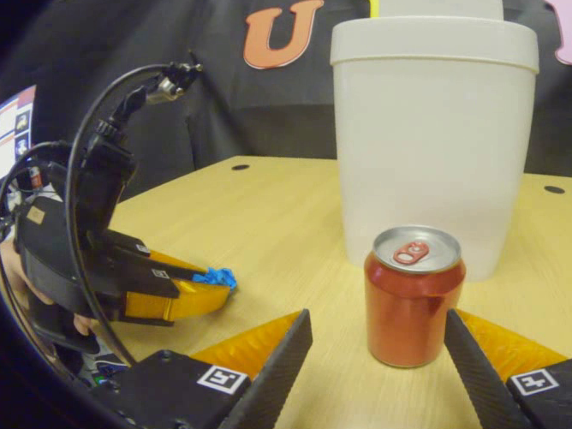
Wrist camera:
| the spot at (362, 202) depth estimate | 27.6 cm. |
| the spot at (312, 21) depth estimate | 68.2 cm. |
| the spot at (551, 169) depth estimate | 46.6 cm. |
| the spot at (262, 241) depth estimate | 40.4 cm. |
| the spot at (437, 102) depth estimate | 18.4 cm. |
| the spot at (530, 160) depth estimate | 49.9 cm. |
